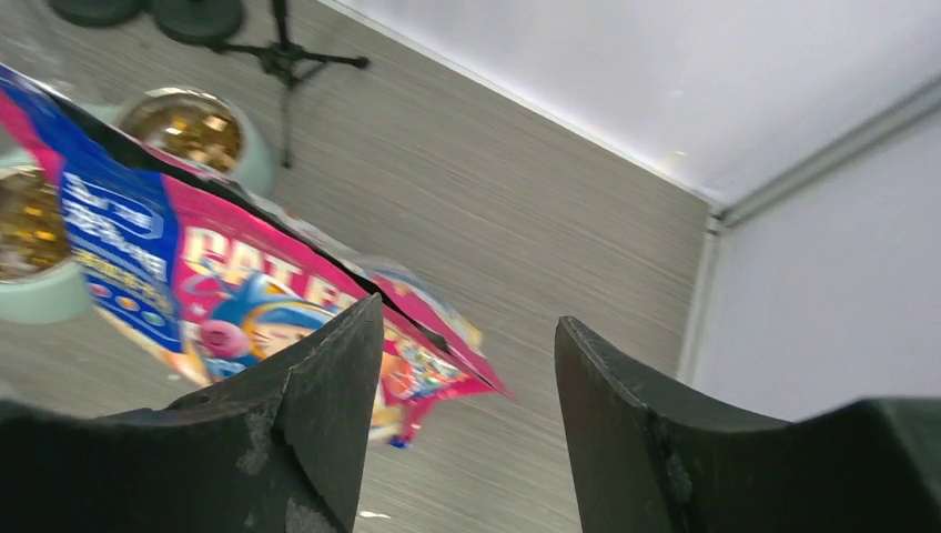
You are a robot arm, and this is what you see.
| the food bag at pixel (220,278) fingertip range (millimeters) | 180 |
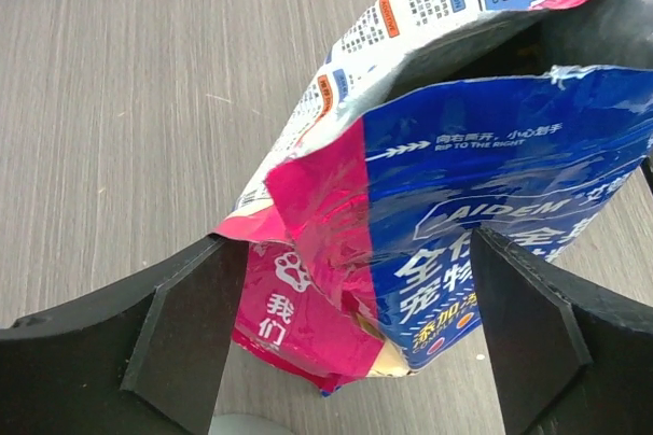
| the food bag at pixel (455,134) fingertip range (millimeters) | 50 |
